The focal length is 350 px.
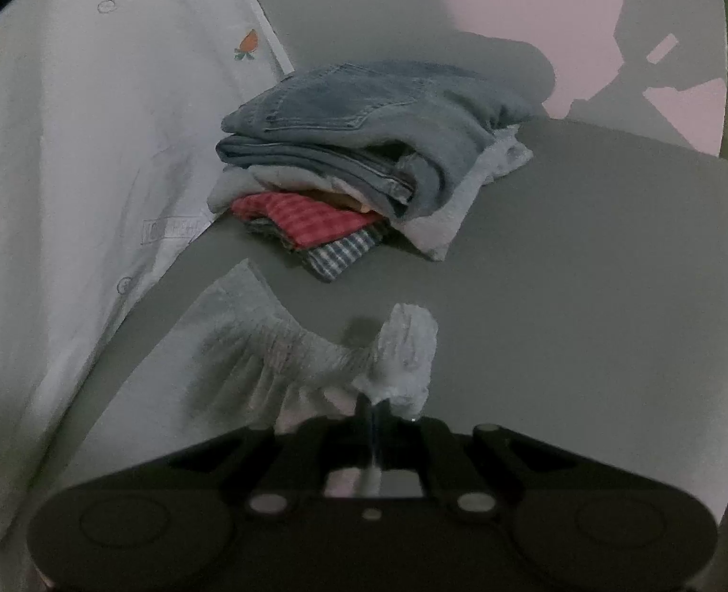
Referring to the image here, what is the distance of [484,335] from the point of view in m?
0.241

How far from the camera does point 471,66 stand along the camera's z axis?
387 mm

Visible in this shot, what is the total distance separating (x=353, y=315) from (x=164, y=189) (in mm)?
375

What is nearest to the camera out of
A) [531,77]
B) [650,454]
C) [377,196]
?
[650,454]

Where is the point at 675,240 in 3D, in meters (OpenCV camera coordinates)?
(0.264, -0.051, 0.212)

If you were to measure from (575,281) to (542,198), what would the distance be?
10.6 centimetres

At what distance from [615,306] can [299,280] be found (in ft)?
0.953

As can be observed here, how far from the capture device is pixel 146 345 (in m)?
0.407

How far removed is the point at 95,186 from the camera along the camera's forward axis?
1.212 feet

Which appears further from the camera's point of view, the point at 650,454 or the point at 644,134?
the point at 644,134

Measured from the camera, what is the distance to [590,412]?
0.578 feet

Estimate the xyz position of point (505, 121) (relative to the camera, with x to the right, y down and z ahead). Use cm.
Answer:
(13.4, -17.0, 29.2)

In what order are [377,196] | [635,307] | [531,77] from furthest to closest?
[531,77]
[377,196]
[635,307]

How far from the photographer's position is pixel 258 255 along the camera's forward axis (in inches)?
16.63

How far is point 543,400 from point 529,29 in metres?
0.406

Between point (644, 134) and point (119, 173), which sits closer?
point (644, 134)

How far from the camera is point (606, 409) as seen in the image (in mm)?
172

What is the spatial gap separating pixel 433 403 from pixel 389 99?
0.242 meters

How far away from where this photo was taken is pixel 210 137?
0.481 meters

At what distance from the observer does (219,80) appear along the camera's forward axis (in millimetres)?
456

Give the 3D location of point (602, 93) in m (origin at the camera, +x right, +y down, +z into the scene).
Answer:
(0.280, -0.246, 0.299)

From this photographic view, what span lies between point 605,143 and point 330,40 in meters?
0.436

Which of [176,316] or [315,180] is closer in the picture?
[315,180]
